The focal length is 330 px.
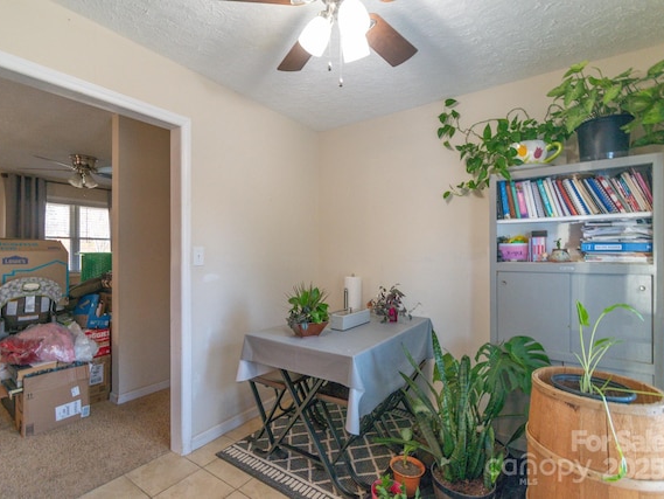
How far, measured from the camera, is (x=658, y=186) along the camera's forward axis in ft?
5.32

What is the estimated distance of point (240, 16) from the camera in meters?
1.58

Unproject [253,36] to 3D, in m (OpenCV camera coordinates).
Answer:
(-0.42, -1.13, 1.73)

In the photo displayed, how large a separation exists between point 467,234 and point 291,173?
5.01 ft

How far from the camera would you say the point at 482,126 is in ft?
7.78

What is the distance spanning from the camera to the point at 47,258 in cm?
273

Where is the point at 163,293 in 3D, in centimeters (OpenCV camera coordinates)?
(-158, 41, 301)

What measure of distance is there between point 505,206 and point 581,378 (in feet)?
4.22

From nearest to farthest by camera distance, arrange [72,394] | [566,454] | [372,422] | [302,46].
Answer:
[566,454], [302,46], [372,422], [72,394]

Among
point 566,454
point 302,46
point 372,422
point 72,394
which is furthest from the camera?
point 72,394

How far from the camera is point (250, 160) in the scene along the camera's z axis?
8.17ft

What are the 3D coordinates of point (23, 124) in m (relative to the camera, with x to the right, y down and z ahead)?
(-2.78, -1.12, 2.84)

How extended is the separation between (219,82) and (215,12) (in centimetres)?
69

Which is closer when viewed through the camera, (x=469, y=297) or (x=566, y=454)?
(x=566, y=454)

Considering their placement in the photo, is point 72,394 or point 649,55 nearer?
point 649,55

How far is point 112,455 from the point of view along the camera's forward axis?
195 centimetres

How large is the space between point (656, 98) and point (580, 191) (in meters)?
0.50

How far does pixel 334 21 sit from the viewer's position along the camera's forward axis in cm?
151

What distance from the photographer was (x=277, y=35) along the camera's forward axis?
68.1 inches

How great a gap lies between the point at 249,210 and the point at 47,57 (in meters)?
1.36

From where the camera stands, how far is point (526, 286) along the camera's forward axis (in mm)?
1950

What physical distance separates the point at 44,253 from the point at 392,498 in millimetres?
3199

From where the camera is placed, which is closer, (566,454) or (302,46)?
(566,454)
